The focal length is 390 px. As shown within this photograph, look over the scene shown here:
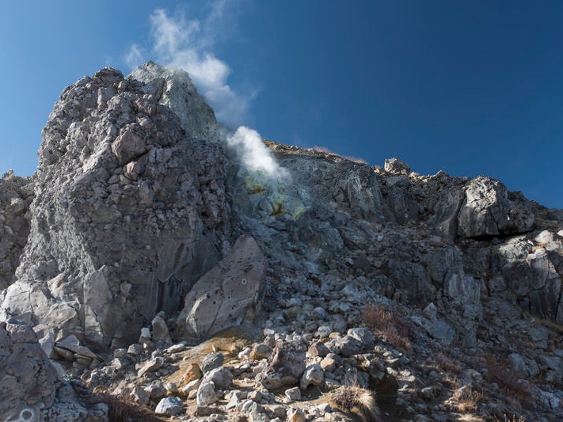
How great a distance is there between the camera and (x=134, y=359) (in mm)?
10233

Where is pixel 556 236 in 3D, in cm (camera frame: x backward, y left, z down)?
(-1827, -1294, 119)

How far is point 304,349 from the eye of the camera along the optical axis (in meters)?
9.02

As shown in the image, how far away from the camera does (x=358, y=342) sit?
9.75m

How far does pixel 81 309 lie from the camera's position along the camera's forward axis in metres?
11.2

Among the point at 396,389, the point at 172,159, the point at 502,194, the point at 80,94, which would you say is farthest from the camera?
the point at 502,194

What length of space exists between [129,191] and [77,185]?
154 cm

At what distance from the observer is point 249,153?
25389 millimetres

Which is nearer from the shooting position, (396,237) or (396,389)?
(396,389)

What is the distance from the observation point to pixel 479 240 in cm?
1988

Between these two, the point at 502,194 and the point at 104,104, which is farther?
the point at 502,194

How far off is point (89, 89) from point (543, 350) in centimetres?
2133

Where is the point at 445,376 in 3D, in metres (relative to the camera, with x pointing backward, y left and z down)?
(-9.24, -3.88, 3.92)

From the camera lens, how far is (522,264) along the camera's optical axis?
1794 centimetres

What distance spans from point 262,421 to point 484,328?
11.9 metres

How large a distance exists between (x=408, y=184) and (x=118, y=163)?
55.2ft

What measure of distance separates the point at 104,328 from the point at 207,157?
7306 millimetres

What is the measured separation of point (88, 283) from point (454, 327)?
1265 cm

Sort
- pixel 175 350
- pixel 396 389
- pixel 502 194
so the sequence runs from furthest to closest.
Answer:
pixel 502 194 > pixel 175 350 > pixel 396 389

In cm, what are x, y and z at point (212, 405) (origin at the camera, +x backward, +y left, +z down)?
(-757, 132, 374)

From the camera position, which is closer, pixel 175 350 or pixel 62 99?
pixel 175 350

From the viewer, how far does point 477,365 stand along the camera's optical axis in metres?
10.8

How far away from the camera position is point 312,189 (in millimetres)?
23078
